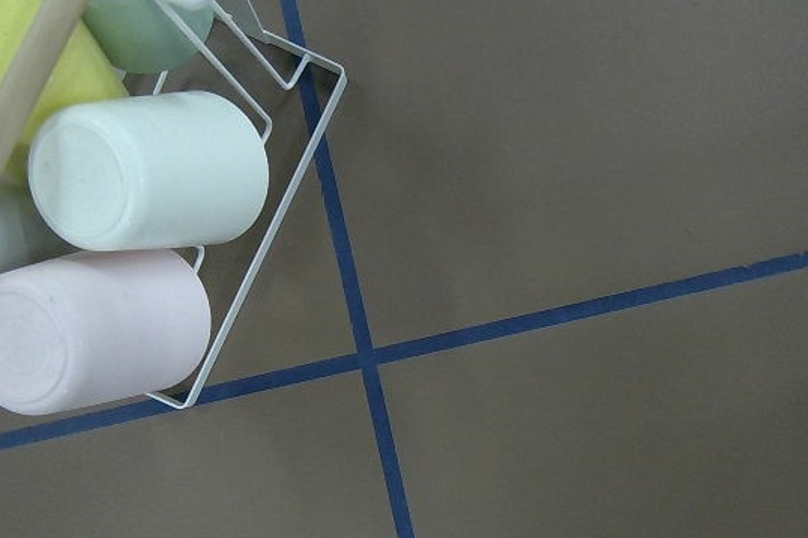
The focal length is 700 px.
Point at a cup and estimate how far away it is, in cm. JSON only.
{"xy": [167, 170], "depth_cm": 28.2}
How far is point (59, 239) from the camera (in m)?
0.31
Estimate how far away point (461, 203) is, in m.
0.43
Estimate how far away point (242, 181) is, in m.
0.32
